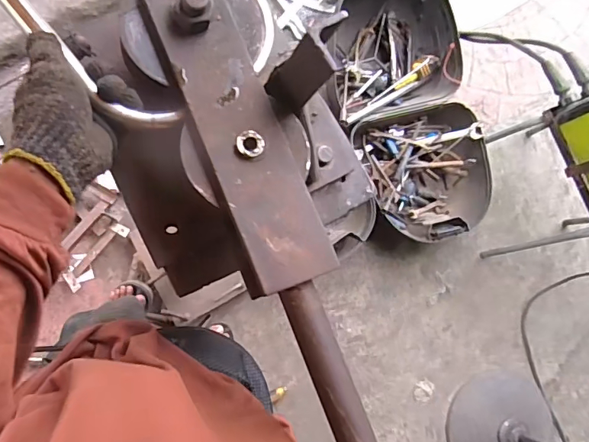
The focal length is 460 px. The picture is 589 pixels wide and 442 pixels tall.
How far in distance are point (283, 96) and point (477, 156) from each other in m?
1.170

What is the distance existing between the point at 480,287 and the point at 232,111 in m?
1.356

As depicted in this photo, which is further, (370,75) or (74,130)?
(370,75)

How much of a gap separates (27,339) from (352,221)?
108.8 centimetres

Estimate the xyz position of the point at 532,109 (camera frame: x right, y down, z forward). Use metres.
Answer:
(0.769, -0.369, 1.664)

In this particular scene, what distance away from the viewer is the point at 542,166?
1669mm

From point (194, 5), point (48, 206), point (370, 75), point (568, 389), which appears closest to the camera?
point (48, 206)

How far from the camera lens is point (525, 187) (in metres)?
1.653

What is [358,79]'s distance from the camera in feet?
4.712

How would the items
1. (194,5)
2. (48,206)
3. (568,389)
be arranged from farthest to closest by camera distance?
(568,389), (194,5), (48,206)

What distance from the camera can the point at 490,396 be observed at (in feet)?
4.849

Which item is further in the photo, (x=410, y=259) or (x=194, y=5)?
(x=410, y=259)

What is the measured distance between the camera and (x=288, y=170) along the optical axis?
386 millimetres

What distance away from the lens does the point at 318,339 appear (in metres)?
0.381

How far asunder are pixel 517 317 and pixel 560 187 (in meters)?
0.458

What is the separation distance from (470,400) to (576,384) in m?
0.408

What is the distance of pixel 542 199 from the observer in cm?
166.1

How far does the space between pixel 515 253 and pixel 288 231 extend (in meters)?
1.398

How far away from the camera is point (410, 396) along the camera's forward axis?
1.423 metres

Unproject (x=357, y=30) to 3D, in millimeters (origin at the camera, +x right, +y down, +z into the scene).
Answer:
(178, -576, 1432)

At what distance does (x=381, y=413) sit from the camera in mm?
1384

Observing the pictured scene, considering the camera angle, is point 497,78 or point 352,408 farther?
point 497,78

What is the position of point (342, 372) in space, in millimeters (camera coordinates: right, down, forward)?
(36, 123, 383)
